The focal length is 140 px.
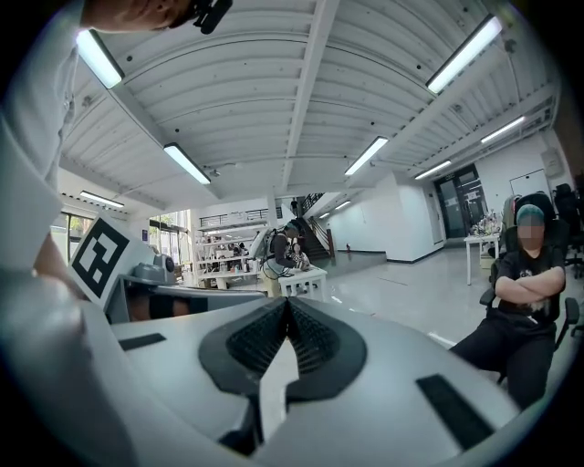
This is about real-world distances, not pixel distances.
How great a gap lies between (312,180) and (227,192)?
2479 mm

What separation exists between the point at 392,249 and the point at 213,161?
17.870 feet

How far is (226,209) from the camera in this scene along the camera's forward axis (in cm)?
653.4

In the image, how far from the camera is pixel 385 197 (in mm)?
3961

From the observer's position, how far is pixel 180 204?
3.373m

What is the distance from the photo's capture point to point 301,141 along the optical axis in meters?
2.206

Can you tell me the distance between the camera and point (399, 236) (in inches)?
142.45

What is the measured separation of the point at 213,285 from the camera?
318.9cm

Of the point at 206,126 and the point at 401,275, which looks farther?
the point at 401,275

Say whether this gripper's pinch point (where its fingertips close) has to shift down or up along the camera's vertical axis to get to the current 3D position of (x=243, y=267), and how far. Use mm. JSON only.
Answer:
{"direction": "down", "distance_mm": 882}

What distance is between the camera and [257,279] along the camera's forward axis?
12.270 ft

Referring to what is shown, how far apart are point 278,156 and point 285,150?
182 mm

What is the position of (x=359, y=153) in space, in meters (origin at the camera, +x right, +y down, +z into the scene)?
(1.529, -1.700, 2.668)

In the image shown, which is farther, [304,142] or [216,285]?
[216,285]

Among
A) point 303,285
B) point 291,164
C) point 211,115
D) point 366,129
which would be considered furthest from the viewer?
point 303,285

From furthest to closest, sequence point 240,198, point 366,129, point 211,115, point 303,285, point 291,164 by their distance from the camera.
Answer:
point 240,198
point 303,285
point 291,164
point 366,129
point 211,115

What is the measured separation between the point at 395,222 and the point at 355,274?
2080 millimetres

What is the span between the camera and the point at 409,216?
11.104ft

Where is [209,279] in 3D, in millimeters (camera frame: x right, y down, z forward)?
(-2172, 1326, 3186)

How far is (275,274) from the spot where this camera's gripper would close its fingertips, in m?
1.772

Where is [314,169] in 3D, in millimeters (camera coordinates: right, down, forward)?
(558, -1495, 3219)

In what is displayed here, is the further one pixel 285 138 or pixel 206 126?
pixel 285 138

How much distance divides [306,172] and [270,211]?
1405 millimetres

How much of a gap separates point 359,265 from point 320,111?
4169 millimetres

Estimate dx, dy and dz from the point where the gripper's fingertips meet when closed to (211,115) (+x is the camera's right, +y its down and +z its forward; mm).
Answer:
(-1028, -1520, 1198)

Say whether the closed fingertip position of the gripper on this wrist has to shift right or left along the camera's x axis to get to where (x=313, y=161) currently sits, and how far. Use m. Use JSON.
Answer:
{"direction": "right", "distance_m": 0.495}

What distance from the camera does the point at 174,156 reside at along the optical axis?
4.505 feet
